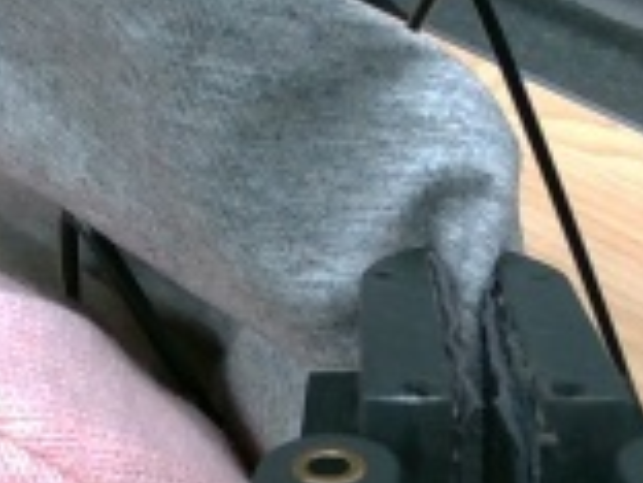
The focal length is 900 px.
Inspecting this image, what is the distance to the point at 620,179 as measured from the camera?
0.376 metres

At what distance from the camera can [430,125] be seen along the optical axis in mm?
106

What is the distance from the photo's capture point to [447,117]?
106 mm

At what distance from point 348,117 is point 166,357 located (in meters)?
0.068

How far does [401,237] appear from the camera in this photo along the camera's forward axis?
0.359ft

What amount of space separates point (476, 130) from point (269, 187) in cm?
2.6

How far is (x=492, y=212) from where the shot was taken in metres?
0.107

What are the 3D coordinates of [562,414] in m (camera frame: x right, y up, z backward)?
(0.021, -0.015, -0.075)

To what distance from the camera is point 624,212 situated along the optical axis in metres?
0.364

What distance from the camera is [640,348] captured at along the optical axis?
1.045ft

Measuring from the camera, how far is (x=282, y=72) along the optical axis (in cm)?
10.9

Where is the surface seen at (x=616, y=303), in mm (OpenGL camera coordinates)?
(112, -24, -333)

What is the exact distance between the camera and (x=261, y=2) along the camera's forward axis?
0.107 meters

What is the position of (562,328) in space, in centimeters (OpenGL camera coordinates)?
(2.4, -0.9, -8.7)
